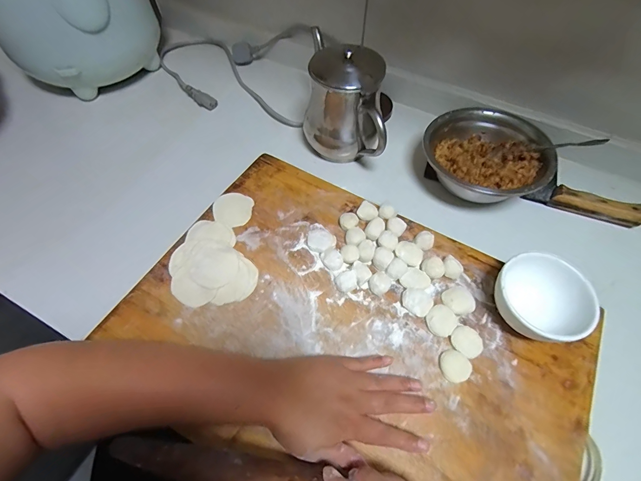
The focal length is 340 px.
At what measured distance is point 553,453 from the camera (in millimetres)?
333

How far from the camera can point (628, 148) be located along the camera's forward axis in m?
0.56

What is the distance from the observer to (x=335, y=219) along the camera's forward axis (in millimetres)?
471

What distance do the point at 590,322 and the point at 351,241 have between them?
0.871ft

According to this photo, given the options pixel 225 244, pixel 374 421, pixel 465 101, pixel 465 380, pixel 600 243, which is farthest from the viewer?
pixel 465 101

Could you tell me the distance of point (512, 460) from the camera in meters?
0.33

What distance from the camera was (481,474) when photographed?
321 mm

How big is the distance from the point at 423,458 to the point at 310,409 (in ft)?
0.40

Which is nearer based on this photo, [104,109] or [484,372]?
[484,372]

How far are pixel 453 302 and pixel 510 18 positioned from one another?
0.50m

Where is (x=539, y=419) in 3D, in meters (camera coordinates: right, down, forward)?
(0.224, 0.183, 0.348)

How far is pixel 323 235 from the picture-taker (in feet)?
1.45

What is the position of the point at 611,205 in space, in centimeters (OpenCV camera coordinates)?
(41.2, -4.9, 48.2)

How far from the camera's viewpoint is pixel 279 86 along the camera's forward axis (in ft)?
2.40

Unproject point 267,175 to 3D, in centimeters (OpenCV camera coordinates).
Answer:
(-7.8, -9.6, 50.6)

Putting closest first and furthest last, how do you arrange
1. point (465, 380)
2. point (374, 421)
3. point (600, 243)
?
point (374, 421)
point (465, 380)
point (600, 243)

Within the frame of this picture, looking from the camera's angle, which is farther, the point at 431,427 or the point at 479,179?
the point at 479,179

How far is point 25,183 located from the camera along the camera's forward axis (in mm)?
520

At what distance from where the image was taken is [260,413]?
0.982ft

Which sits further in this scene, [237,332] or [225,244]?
[225,244]

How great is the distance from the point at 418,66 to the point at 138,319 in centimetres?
60.4

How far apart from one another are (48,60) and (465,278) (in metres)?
0.70

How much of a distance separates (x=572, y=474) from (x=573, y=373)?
3.79 inches
